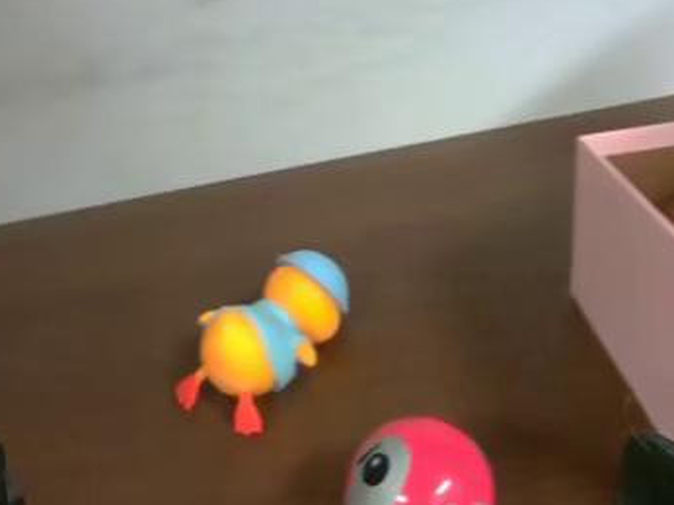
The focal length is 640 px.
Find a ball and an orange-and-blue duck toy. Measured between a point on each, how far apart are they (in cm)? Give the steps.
Ball: at (421, 474), depth ≈ 22.7 cm
Orange-and-blue duck toy: at (262, 334), depth ≈ 33.6 cm
Difference across the image ≈ 7.6 cm
Depth difference = 33.6 − 22.7 = 10.9 cm
Total distance = √(difference across the image² + depth difference²) = √(7.6² + 10.9²) = 13.3 cm
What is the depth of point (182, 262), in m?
0.505
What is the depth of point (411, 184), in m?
0.557
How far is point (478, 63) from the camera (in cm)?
59.8
